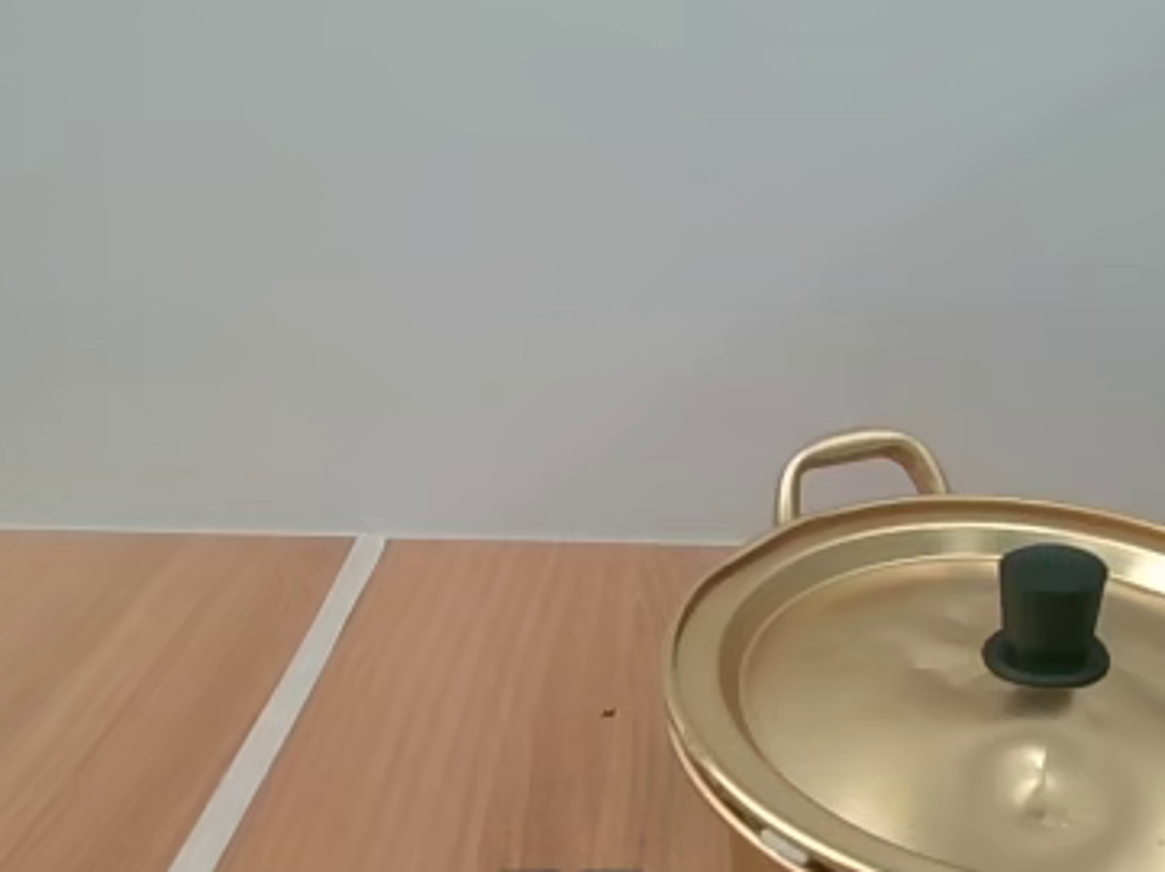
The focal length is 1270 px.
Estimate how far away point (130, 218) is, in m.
0.45
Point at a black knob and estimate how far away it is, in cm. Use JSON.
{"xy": [1047, 647], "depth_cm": 27.5}
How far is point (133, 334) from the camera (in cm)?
46.8
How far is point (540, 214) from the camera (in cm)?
44.1
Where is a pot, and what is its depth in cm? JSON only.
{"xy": [1060, 776], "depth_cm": 25.5}
